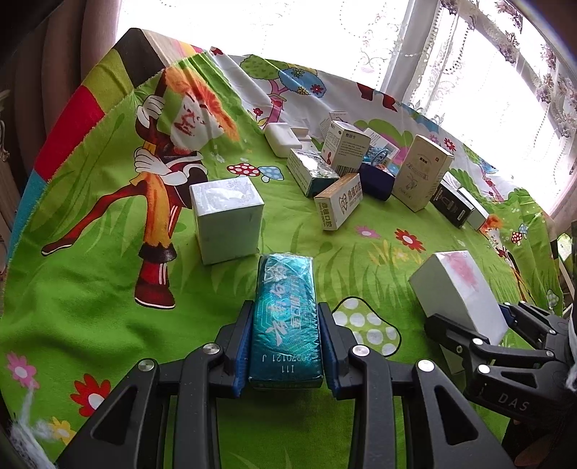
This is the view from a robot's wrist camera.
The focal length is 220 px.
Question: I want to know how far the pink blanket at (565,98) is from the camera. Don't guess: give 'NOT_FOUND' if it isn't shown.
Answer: NOT_FOUND

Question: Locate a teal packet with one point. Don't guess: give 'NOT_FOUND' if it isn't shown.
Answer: (286,325)

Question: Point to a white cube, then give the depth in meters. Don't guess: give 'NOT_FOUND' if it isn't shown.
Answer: (227,216), 0.121 metres

